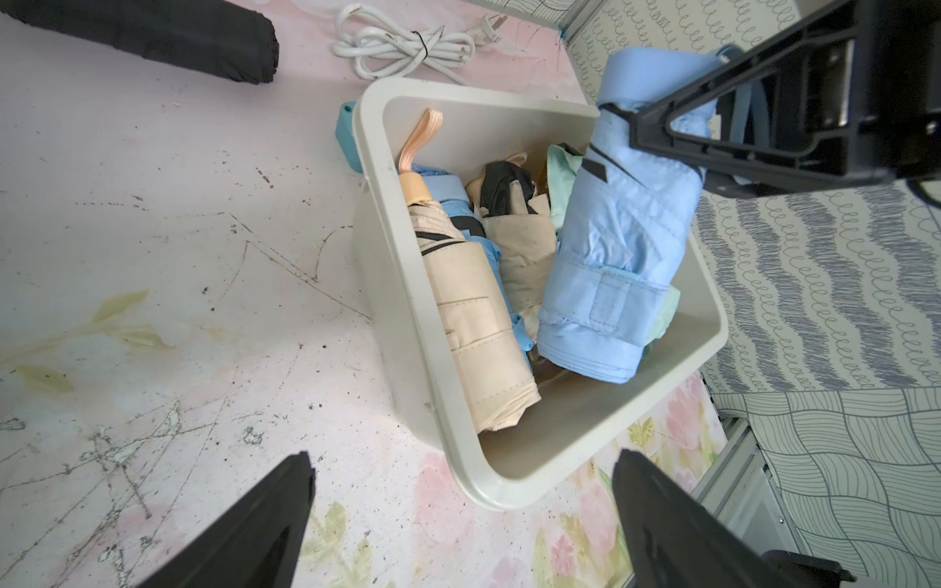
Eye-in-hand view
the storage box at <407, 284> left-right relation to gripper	left
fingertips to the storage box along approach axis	7.2 centimetres
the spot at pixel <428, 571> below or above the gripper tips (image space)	below
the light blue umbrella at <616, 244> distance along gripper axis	10.1 centimetres
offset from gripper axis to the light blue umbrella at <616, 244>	right by 8.0 centimetres, up by 2.8 centimetres
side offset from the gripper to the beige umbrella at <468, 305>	right by 0.3 centimetres
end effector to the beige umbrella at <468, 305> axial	9.9 centimetres
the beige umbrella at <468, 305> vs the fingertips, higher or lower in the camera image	higher
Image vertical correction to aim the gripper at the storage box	up
